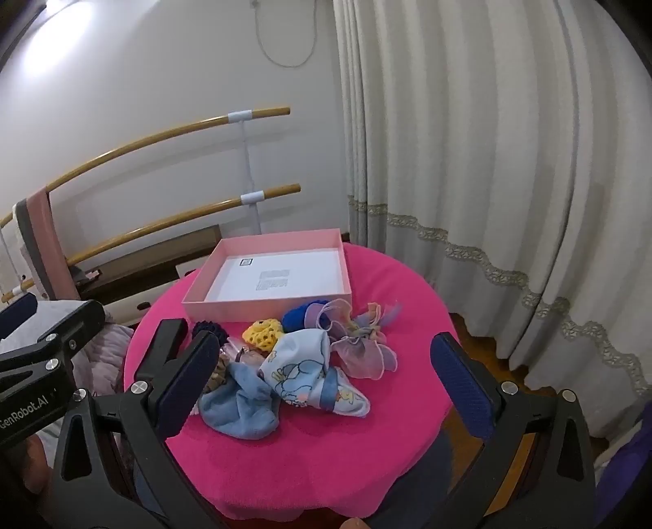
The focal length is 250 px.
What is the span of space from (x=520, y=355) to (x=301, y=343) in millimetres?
1098

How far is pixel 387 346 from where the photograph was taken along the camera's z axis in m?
0.33

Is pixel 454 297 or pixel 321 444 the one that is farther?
pixel 454 297

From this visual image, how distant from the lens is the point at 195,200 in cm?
141.8

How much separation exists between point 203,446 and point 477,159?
3.826 feet

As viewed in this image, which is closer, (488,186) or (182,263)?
(488,186)

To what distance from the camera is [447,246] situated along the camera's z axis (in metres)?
1.11

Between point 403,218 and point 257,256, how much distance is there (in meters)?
1.06

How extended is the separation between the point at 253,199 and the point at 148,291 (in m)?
0.84

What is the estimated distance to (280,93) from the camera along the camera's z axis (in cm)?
133.7

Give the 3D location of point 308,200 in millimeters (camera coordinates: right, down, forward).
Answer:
(-107, -453, 1808)

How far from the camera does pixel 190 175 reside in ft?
4.38

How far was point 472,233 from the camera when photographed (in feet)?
3.24

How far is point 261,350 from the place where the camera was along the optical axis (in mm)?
329

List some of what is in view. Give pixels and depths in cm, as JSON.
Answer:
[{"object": "sheer pink pouch", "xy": [364, 356], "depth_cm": 28.6}, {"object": "round pink-covered table", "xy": [326, 455], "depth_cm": 20.9}, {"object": "cartoon-print cloth", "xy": [306, 366], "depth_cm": 25.5}, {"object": "light blue cloth", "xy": [241, 407], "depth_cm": 24.7}]

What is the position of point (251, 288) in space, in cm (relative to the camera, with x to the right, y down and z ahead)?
(-13.9, 5.0, 47.2)

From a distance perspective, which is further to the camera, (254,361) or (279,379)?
(254,361)

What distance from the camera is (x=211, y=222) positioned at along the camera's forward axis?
1556mm
